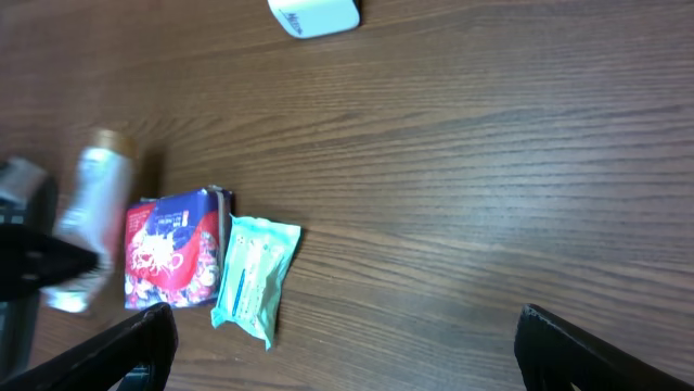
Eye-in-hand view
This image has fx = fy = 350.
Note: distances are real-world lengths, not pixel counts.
How far does the point at (554, 312) sit from the point at (464, 307)?

about 2.7 in

how far is the point at (320, 46) from the point at (598, 194) in real life

about 12.2 in

Is the point at (598, 194) farther from the camera than the point at (168, 149), or is it the other way around?

the point at (168, 149)

Estimate how far the point at (168, 149) lies from the point at (90, 104) in the physical scene.

about 8.4 in

